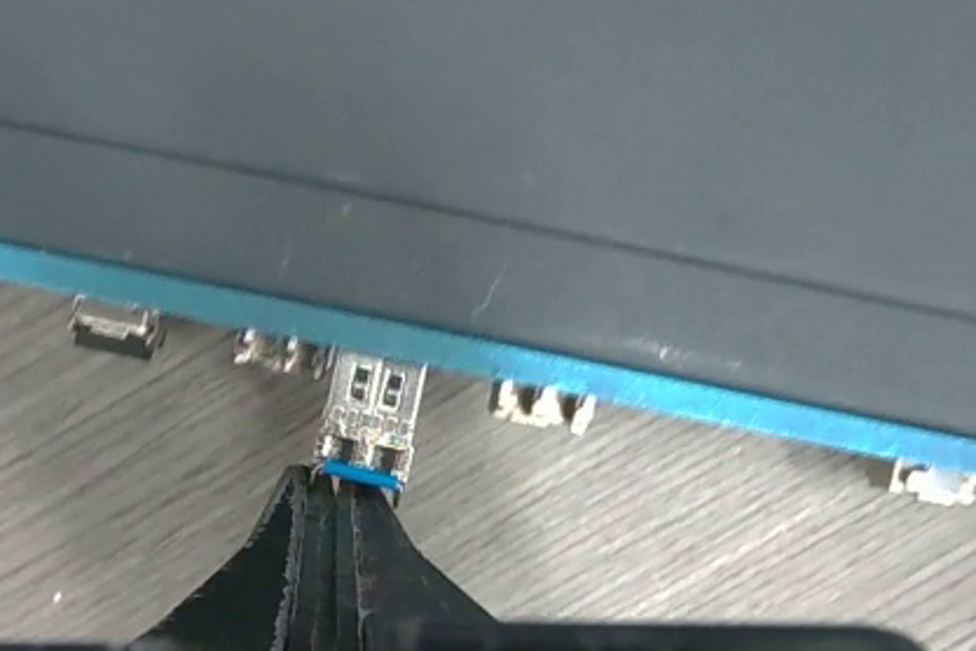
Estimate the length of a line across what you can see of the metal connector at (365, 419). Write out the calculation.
Real size: about 1.3 cm
Opposite edges: (325, 411), (412, 429)
Apparent size = sqrt((412 - 325)^2 + (429 - 411)^2) = 89 px
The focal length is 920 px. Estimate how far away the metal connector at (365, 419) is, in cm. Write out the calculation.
Depth = focal length * real size / apparent size = 920 * 1.3 / 89 = 13.4 cm
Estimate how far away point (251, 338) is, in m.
0.134
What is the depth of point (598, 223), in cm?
12.3
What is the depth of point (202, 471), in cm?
16.6
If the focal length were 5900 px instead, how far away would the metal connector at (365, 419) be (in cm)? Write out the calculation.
Depth = focal length * real size / apparent size = 5900 * 1.3 / 89 = 86.2 cm
